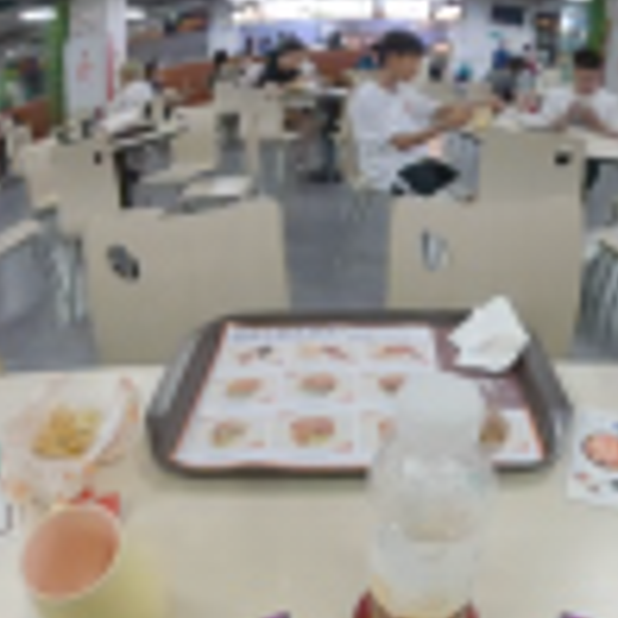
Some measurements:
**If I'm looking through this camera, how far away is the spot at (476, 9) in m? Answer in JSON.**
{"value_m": 6.66}

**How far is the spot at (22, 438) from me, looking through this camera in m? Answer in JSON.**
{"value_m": 0.49}

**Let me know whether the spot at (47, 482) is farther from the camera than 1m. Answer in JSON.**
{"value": false}

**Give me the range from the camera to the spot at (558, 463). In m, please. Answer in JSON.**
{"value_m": 0.48}

